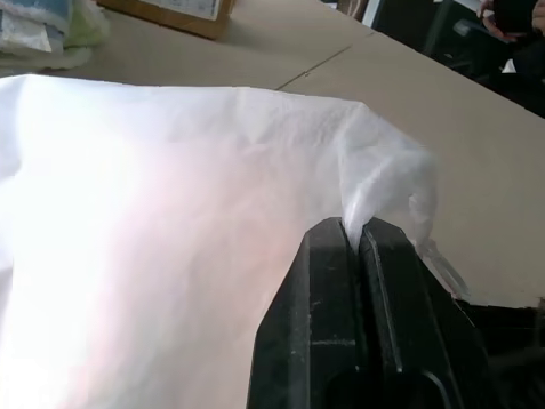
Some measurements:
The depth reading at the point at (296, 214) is 11.1 cm.
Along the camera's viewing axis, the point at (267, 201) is 11.3 cm out.
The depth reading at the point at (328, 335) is 6.1 cm.
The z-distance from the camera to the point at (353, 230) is 8.7 cm.
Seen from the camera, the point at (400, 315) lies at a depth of 6.2 cm.
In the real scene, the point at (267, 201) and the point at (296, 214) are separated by 0.8 cm, point to point.
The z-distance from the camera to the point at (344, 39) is 54.2 cm.
